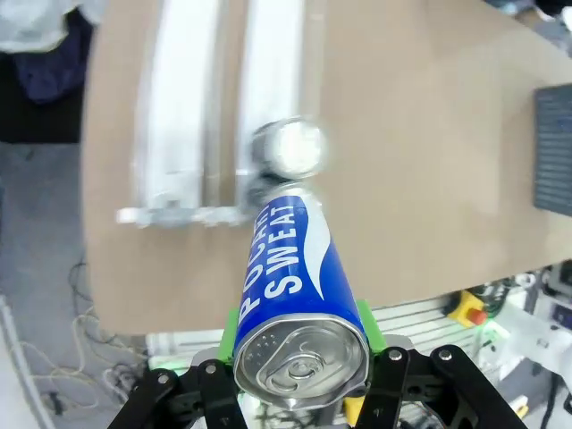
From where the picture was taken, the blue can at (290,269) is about 13 cm away.
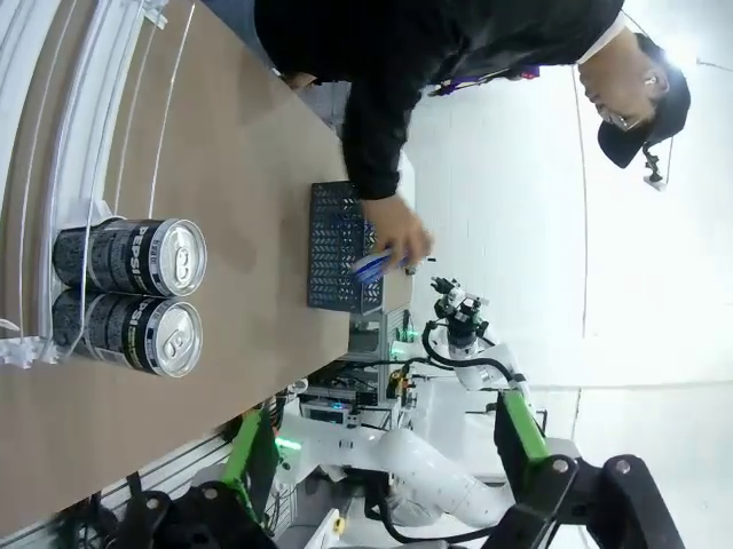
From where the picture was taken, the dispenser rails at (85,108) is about 30 cm away.
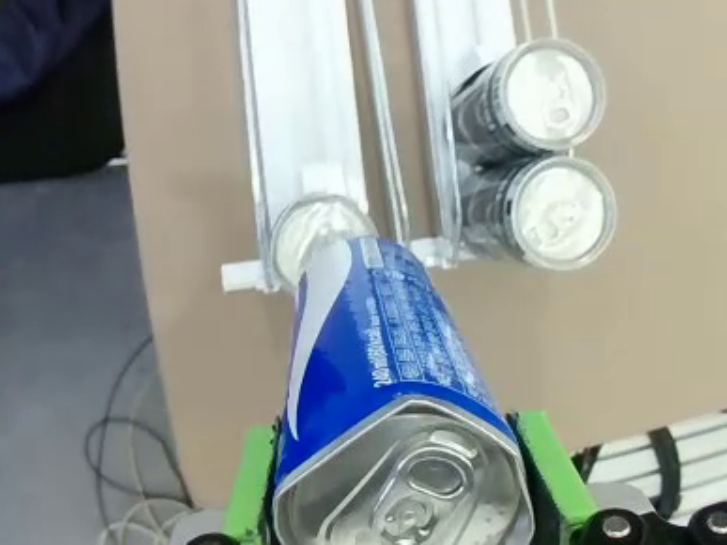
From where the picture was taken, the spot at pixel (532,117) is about 31 cm away.
